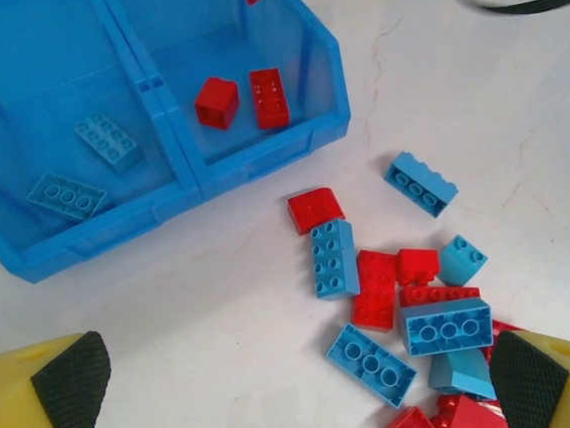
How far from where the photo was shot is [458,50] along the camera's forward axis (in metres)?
0.475

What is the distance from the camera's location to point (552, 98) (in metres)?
0.443

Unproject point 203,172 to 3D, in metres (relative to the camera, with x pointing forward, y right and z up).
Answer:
(0.323, -0.067, 0.034)

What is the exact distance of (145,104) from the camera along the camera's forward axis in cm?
29.1

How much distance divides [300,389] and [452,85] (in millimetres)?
366

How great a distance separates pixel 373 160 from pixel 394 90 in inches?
3.95

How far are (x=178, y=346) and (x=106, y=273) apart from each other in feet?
0.303

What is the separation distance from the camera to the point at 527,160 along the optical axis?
1.336 feet

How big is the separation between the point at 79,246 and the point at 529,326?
37.9cm

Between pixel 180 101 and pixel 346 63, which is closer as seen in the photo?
pixel 180 101

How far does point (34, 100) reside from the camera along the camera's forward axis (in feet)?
1.385

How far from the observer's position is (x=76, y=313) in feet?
1.099

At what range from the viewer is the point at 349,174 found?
397mm

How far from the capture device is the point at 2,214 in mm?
291

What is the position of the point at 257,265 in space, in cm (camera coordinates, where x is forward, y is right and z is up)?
(35.5, -2.5, -4.6)

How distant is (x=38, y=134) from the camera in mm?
406

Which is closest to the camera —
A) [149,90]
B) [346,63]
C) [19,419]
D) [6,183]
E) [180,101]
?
[19,419]

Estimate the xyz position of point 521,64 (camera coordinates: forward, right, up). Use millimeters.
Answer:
(466, 287, 181)

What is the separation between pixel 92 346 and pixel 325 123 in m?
0.300

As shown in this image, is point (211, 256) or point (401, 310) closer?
point (401, 310)

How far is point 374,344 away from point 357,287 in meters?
0.045

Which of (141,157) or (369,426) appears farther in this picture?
(141,157)

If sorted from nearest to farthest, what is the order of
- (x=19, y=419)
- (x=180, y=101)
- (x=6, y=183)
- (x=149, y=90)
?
1. (x=19, y=419)
2. (x=149, y=90)
3. (x=6, y=183)
4. (x=180, y=101)
